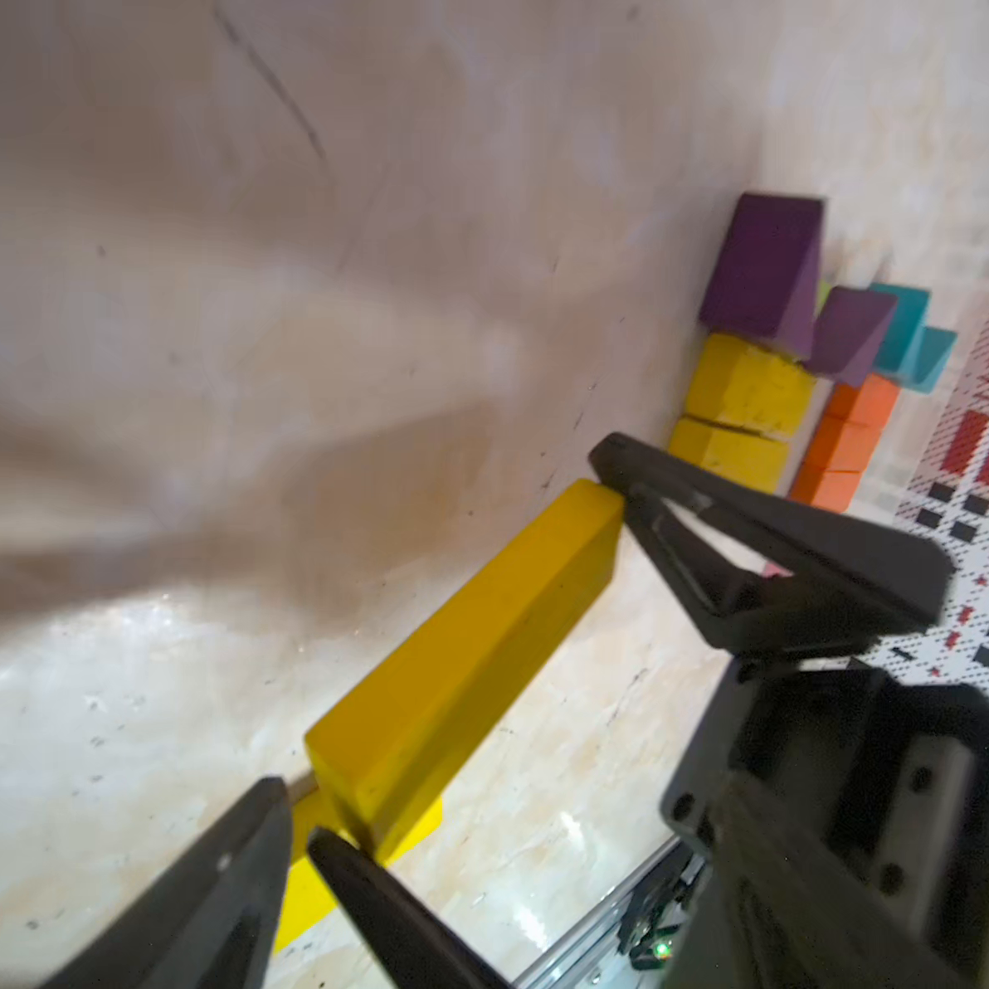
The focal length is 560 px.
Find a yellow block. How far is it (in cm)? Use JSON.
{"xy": [402, 731], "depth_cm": 9.9}
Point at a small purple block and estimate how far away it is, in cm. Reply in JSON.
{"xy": [762, 288], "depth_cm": 18.7}
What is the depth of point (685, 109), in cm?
15.7
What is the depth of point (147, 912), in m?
0.066
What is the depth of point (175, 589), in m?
0.110
